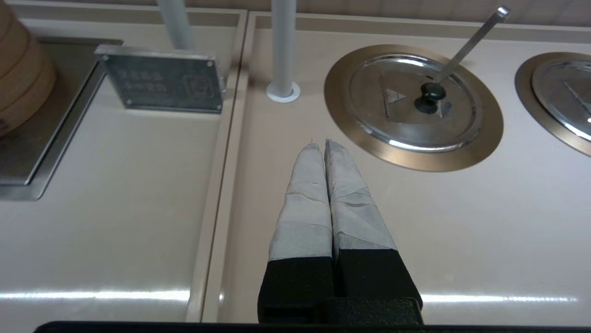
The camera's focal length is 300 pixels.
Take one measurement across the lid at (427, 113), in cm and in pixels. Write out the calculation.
True span: about 30.0 cm
Endpoints: (327, 77), (499, 139)
Span in pixels = sqrt((499 - 327)^2 + (139 - 77)^2) = 183 px
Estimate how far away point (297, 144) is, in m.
0.456
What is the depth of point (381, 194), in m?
0.415
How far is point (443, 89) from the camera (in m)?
0.503
